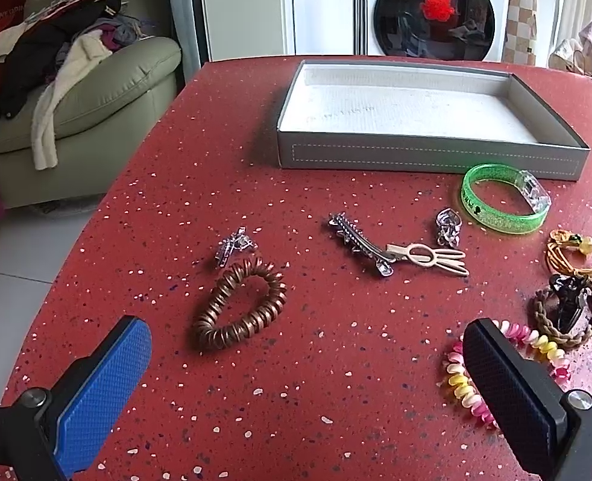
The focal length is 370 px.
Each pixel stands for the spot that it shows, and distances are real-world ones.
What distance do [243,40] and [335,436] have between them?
1179 millimetres

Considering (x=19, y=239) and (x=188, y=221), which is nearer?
(x=188, y=221)

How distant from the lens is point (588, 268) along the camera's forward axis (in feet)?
0.676

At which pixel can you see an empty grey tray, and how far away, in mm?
[428, 157], 284 mm

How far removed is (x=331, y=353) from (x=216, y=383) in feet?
0.200

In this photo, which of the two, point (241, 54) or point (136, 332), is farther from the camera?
point (241, 54)

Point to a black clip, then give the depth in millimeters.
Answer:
(569, 310), 174 millimeters

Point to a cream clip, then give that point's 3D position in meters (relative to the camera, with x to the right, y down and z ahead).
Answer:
(431, 258), at (0.085, 0.012, 0.223)

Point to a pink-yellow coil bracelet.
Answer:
[458,379]

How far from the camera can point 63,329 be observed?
0.201m

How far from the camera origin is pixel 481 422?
5.78 inches

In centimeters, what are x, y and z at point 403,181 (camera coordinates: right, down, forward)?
(8.7, -4.7, 29.0)

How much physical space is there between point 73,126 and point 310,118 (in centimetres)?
84.7

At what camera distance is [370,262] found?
229 millimetres

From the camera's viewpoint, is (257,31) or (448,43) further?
(448,43)

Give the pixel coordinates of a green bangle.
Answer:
(503,199)

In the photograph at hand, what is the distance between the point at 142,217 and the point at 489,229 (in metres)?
0.266

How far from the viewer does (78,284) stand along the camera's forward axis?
0.229m

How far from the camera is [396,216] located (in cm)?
26.0

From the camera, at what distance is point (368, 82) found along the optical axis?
17.40 inches

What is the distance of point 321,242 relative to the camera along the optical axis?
9.67 inches

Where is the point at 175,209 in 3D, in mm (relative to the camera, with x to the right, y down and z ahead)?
(-96, -24, 286)

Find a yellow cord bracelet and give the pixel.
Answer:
[576,255]
